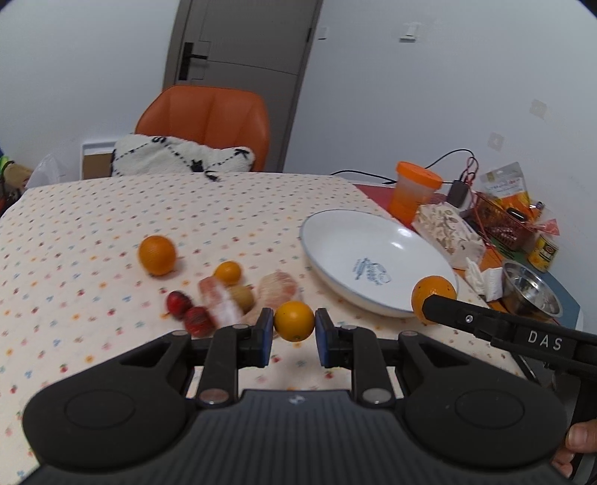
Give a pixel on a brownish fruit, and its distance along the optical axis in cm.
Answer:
(241, 296), 23.6 cm

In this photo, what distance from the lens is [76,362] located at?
152 millimetres

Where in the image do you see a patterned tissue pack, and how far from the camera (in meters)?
[446,227], 0.422 meters

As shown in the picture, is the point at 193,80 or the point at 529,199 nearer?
the point at 529,199

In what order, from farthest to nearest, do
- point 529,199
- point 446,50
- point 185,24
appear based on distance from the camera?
point 185,24, point 446,50, point 529,199

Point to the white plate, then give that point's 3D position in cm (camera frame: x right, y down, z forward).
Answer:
(328, 238), at (4.2, -1.3, 36.3)

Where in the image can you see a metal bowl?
(529, 293)

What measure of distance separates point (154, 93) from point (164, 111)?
2.390 feet

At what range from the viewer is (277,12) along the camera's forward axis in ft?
4.078

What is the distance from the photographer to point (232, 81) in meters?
1.428

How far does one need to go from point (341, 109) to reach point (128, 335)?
145.4 cm

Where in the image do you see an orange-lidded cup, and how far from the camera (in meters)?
(413, 194), 0.506 meters

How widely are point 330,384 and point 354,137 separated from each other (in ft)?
4.249

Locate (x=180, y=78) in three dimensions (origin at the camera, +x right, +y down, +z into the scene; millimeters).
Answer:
(-664, -976, 1273)

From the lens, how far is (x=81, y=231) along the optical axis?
0.279m

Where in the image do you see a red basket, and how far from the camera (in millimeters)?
(500,220), 612 millimeters

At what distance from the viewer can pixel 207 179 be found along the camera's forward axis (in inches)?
19.33

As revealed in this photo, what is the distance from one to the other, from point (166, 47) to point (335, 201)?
1.442m

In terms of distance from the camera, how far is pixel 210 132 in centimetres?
88.0

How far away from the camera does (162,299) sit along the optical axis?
23.4cm

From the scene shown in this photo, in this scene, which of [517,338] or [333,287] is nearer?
[517,338]

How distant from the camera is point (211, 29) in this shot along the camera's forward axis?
3.809 feet

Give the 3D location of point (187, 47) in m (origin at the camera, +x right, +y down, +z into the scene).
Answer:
(-0.619, -1.138, 1.174)
